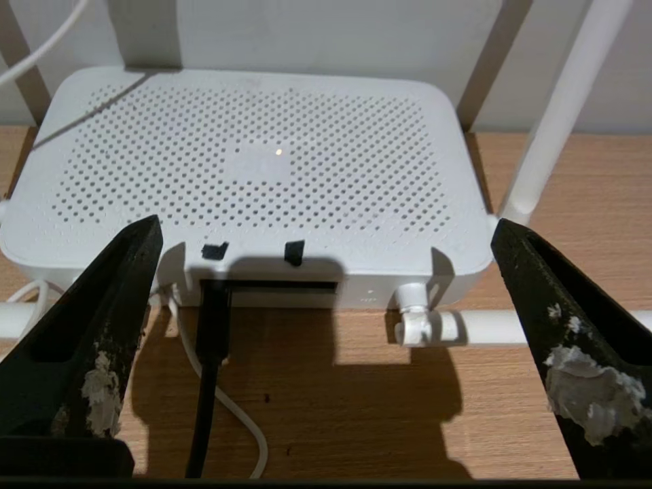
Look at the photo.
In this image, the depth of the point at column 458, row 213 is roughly 18 centimetres.
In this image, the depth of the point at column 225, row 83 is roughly 22 centimetres.
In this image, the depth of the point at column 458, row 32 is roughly 26 centimetres.
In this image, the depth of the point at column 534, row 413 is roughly 18 centimetres.
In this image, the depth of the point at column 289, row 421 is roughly 17 centimetres.
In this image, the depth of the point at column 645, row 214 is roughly 26 centimetres.
